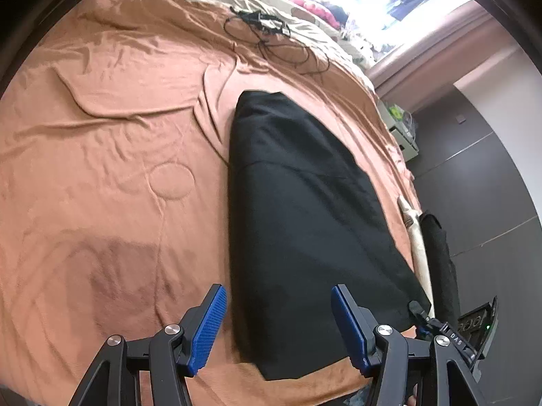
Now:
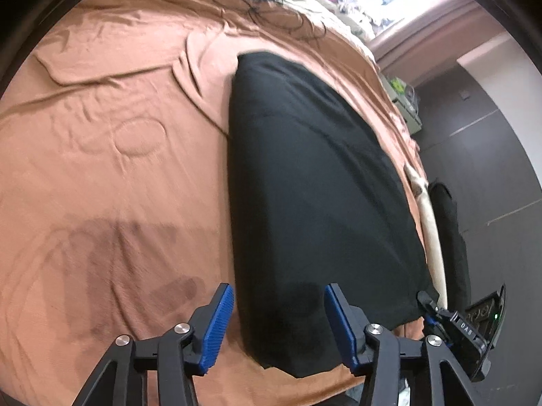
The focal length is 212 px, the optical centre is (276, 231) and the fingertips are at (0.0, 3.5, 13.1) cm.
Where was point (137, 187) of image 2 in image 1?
[175, 229]
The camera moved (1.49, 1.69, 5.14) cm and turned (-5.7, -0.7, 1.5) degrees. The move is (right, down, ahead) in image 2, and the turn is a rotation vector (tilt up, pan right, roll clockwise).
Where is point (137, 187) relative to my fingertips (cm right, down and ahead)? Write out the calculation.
Match in image 1: (175, 229)
Lens distortion: too large to triangulate
Estimated depth ~ 14.7 cm
Right of the camera ~ -11.7 cm
Down from the camera ~ -3.7 cm
From the fingertips = (right, down, depth) - fingertips = (-11.7, -3.7, 14.7) - (0.0, 3.5, 13.1) = (-11.7, -7.2, 1.6) cm
Between the fingers? no
